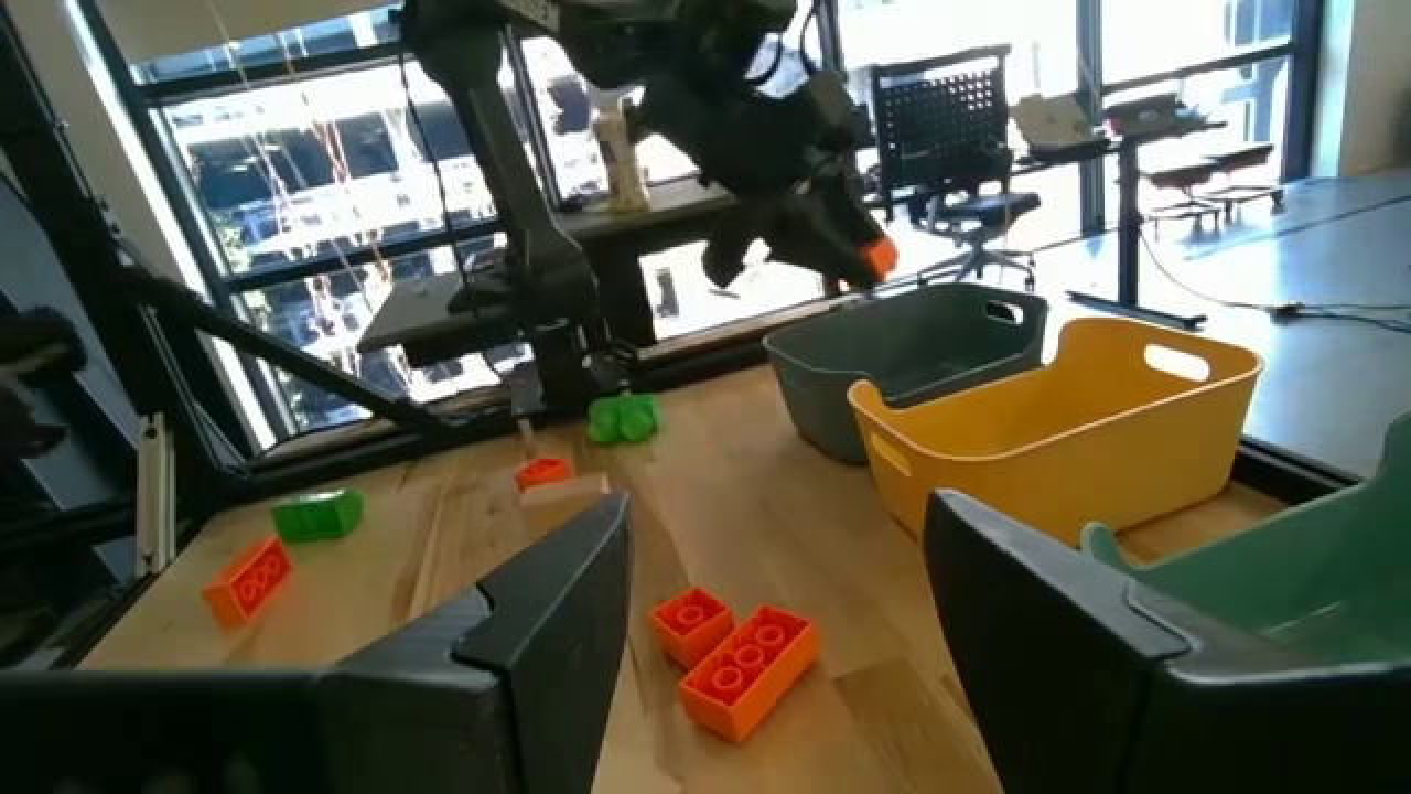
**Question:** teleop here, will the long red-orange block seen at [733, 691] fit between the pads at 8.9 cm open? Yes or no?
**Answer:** yes

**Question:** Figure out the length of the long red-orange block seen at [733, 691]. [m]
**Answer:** approx. 0.068 m

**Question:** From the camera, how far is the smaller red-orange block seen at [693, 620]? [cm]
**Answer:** approx. 37.2 cm

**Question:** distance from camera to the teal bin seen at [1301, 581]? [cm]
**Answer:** approx. 30.5 cm

